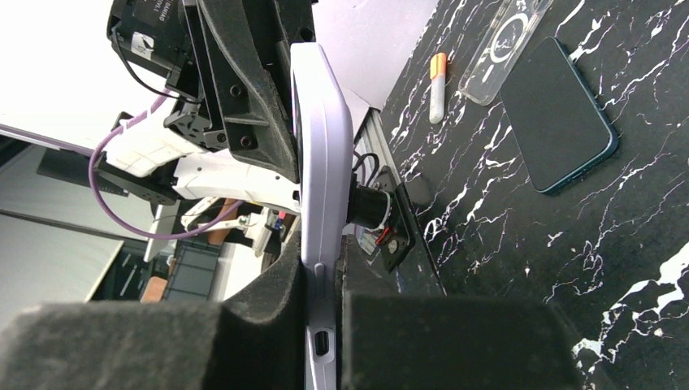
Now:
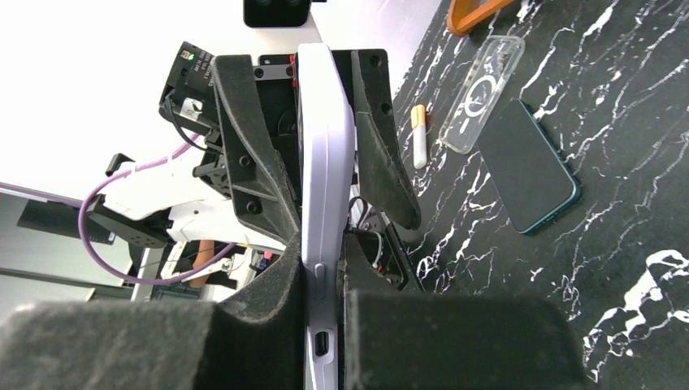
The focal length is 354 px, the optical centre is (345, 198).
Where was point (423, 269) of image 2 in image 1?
[431, 231]
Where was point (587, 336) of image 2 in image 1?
[607, 311]
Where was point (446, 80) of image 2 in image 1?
[472, 23]
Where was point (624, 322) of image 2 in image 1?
[656, 297]
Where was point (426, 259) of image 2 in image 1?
[434, 221]
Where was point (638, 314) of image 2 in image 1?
[675, 288]
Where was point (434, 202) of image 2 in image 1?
[448, 160]
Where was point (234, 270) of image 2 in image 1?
[251, 227]
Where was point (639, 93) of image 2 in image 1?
out of view
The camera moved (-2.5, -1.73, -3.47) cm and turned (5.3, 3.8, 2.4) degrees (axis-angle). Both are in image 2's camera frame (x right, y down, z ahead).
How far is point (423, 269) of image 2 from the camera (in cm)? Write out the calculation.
Match in image 1: (431, 231)
Lens distortion: small
Without the rotation = (431, 231) rotated by (-5.3, -3.8, -2.4) degrees = (409, 261)
Shift in x = 409 - 423 = -14 px
Pixels from centre = 409 - 345 = 64 px
Depth = (focal length * move right - pixels from centre * move ahead) / shift = (354 * (-2.5) - 64 * (-3.47)) / (-14) = (-885 - (-222.08)) / (-14) = -662.92 / (-14) = 47.4 cm
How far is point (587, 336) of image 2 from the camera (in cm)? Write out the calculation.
Match in image 1: (607, 311)
Lens distortion: small
Without the rotation = (607, 311) rotated by (-5.3, -3.8, -2.4) degrees = (585, 331)
Shift in y = 331 - 336 = -5 px, too small to triangulate
Depth: about 26.4 cm
